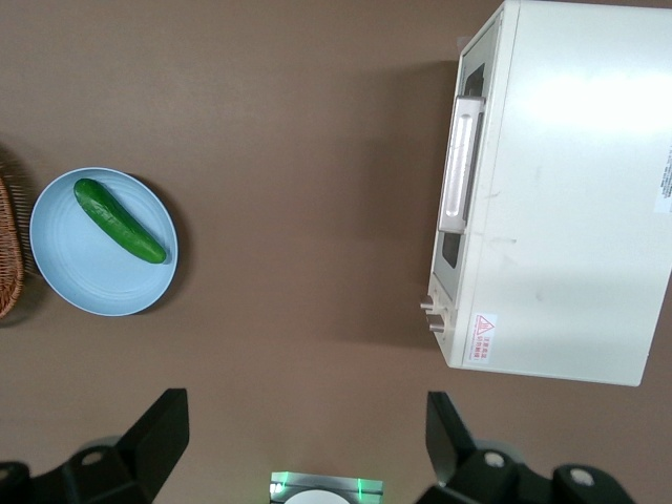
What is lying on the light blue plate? A green cucumber.
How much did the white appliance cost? Can't tell from the photo.
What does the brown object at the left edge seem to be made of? Woven wicker, or something like it.
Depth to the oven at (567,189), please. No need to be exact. 15 inches
